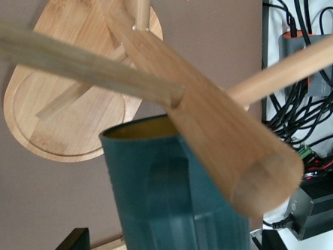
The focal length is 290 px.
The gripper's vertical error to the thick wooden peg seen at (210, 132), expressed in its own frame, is 3 in up.
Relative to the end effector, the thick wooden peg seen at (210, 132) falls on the right.
